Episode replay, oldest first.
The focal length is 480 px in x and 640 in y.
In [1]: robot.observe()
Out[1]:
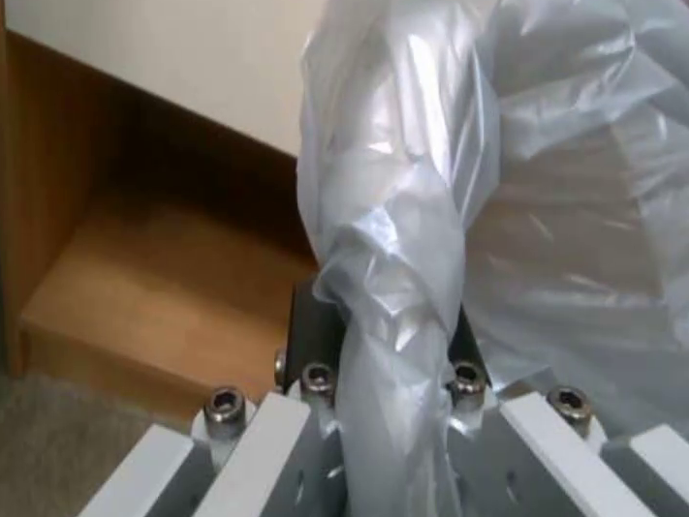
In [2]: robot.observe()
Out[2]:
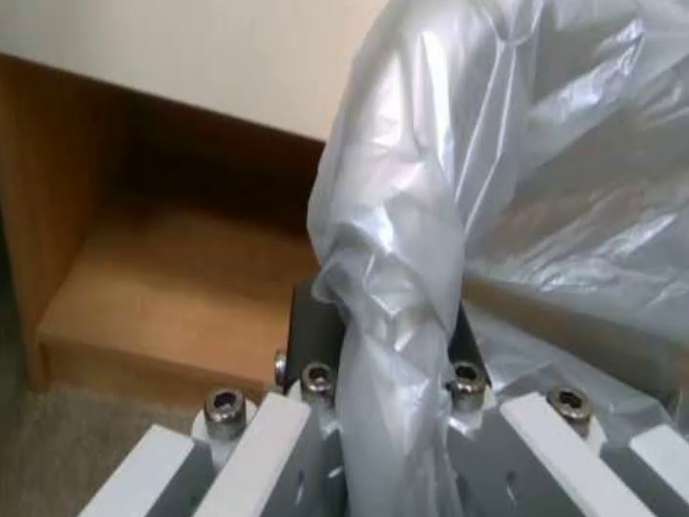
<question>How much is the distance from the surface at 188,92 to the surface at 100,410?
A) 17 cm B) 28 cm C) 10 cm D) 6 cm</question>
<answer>B)</answer>
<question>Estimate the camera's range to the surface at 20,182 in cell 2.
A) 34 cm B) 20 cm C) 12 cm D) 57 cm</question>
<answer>A)</answer>
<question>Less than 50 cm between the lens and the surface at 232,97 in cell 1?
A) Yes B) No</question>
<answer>A)</answer>
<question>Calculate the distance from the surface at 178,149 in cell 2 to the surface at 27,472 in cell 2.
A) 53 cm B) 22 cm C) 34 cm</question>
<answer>C)</answer>
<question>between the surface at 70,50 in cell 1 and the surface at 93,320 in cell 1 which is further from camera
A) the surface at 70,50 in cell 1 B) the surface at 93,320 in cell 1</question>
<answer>B)</answer>
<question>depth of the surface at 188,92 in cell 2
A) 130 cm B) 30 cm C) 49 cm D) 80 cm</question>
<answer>B)</answer>
